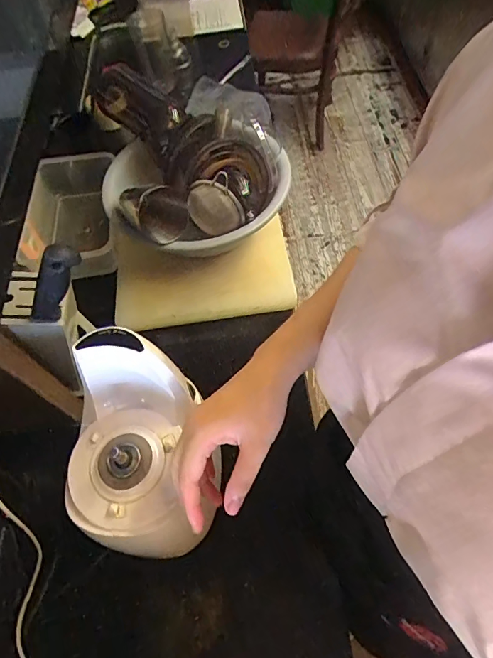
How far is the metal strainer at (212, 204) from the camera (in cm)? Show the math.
Edges: (200, 179), (225, 234)
Actual span ≈ 8.9 cm
Apparent span = √((225 - 200)² + (234 - 179)²) = 60 px
Focal length ≈ 420 px
Depth = focal length × actual span / apparent span = 420 × 8.9 / 60 = 62.3 cm
